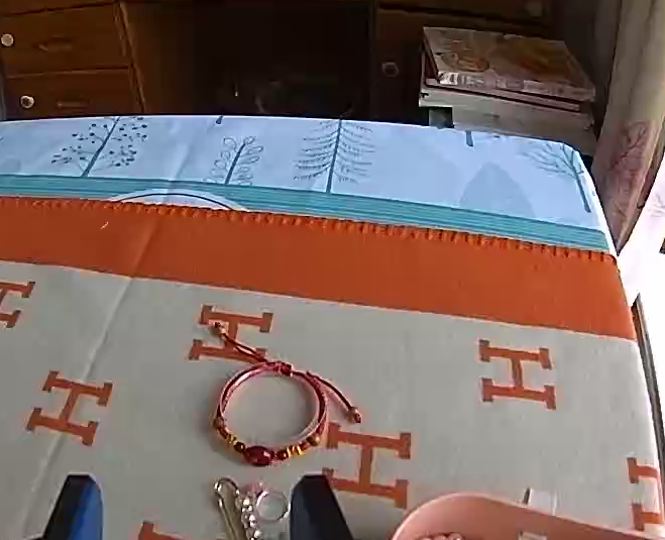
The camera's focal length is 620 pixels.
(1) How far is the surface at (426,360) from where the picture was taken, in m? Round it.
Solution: Roughly 0.36 m from the viewpoint.
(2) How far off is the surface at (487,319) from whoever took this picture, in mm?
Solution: The depth is 384 mm.
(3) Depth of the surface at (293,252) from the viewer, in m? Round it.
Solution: I'd estimate 0.42 m.
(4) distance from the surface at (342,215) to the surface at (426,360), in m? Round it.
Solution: Around 0.14 m, point to point.
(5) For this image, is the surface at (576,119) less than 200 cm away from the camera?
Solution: yes
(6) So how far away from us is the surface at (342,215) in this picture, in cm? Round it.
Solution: I'd estimate 46 cm.
